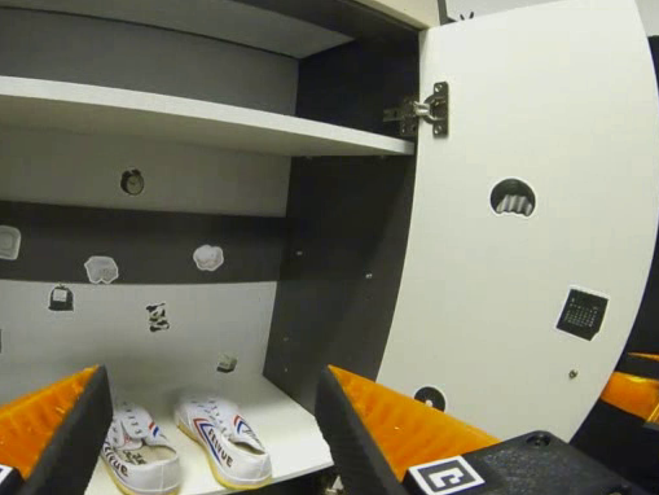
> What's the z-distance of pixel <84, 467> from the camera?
Approx. 0.094 m
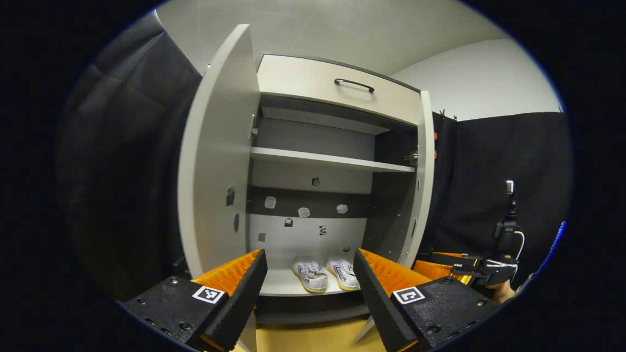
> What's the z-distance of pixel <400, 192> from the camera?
Approx. 0.555 m
